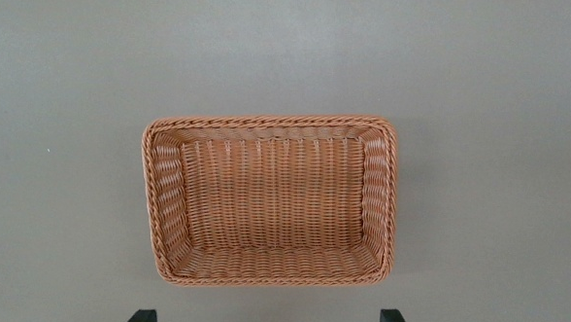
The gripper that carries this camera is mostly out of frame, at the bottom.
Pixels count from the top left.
how far is the hand from the brown basket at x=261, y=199 at the finger tips
(Unit: cm) Answer in a sentence.
Measured at the fingertips, my distance to the brown basket is 41.8 cm.
